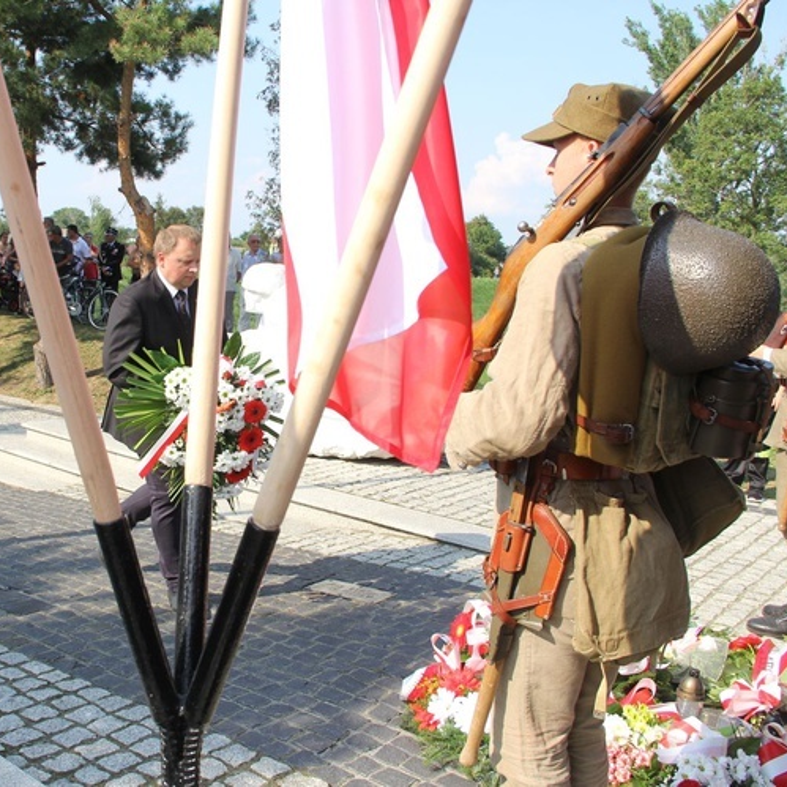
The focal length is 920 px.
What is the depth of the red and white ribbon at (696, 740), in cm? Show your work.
Opposite edges: (656, 751), (727, 739)
Real size ≈ 26.0 cm
Size in the image = √((727 − 656)² + (751 − 739)²) = 72 px
Depth = focal length × real size ÷ size in the image = 920 × 26.0 ÷ 72 = 332.2 cm
